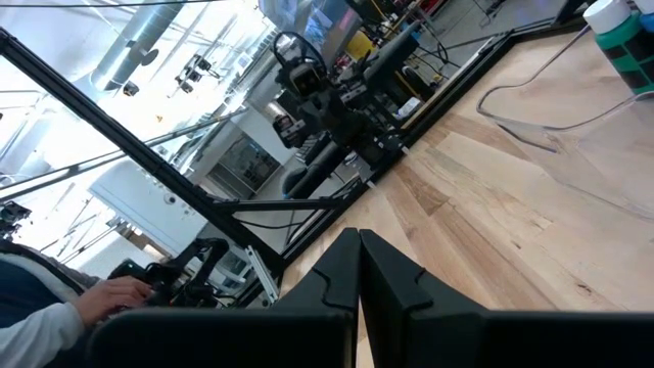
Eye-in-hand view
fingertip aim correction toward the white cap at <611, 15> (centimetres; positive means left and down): [-23.5, -9.3]
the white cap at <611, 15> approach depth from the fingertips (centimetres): 22.5
